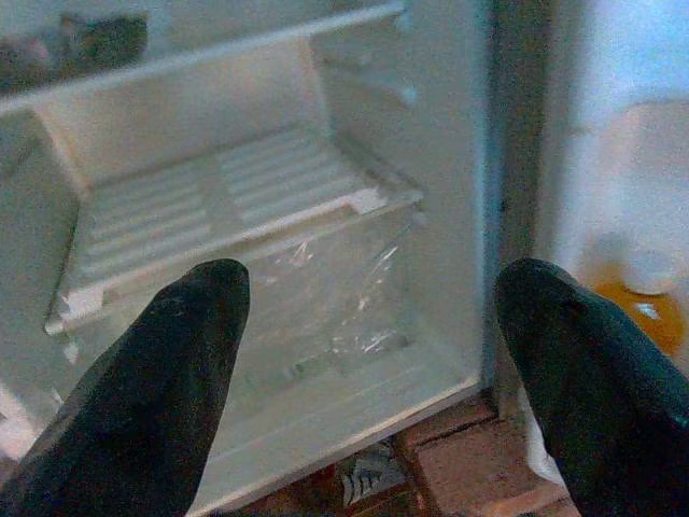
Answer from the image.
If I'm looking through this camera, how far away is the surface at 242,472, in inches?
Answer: 19.7 inches
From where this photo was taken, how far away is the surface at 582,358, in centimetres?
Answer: 6.9 centimetres
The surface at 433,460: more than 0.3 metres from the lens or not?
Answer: Yes
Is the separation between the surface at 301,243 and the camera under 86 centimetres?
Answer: Yes
